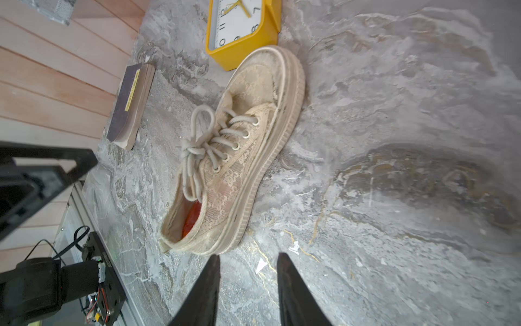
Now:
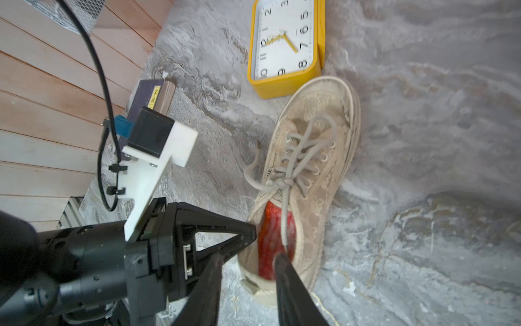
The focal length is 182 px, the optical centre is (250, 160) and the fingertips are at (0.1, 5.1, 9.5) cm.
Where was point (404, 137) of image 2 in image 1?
[350, 94]
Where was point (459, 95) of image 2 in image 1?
[406, 42]
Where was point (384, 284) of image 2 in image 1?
[324, 241]
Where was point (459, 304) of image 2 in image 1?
[391, 257]
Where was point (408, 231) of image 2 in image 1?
[349, 188]
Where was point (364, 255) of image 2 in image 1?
[308, 215]
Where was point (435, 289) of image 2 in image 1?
[370, 244]
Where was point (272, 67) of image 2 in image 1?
[229, 36]
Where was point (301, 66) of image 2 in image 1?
[254, 30]
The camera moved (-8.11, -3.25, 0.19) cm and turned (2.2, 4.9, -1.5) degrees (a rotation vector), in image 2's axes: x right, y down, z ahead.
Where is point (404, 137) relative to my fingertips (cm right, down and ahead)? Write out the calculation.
Match in image 1: (350, 94)
Lens distortion: small
With the camera's turn undone = (350, 94) rotated by (-2.2, -4.9, 1.5) degrees = (331, 107)
Shift in x = 331 - 404 = -73 px
Pixels from centre = 331 - 250 = 81 px
Depth = (focal length × move right - pixels from centre × move ahead) / shift = (182 × (-8.11) - 81 × 0.19) / (-73) = (-1476.02 - 15.39) / (-73) = -1491.41 / (-73) = 20.4 cm
Right of the camera ≈ 17.3 cm
Down from the camera ≈ -2.4 cm
From the fingertips = (right, down, depth) - fingertips = (17.3, -2.4, 20.4) - (0.1, 5.1, 9.5) = (17.2, -7.5, 10.9) cm
Between the fingers? no
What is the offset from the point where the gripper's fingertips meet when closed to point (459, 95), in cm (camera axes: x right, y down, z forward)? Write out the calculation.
Match in image 1: (406, 42)
Lens distortion: small
With the camera's turn undone = (406, 42) rotated by (-2.2, -4.9, 1.5) degrees = (380, 62)
Shift in x = 380 - 459 = -79 px
Pixels from centre = 380 - 250 = 130 px
Depth = (focal length × move right - pixels from centre × move ahead) / shift = (182 × (-8.11) - 130 × 0.19) / (-79) = (-1476.02 - 24.7) / (-79) = -1500.72 / (-79) = 19.0 cm
Right of the camera ≈ 21.9 cm
Down from the camera ≈ -6.4 cm
From the fingertips = (right, down, depth) - fingertips = (21.9, -6.4, 19.0) - (0.1, 5.1, 9.5) = (21.8, -11.5, 9.5) cm
Between the fingers? no
